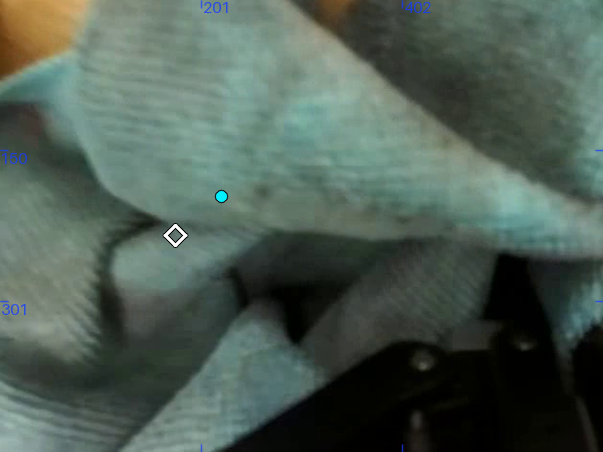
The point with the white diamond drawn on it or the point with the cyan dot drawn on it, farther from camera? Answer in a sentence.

I think the point with the white diamond drawn on it.

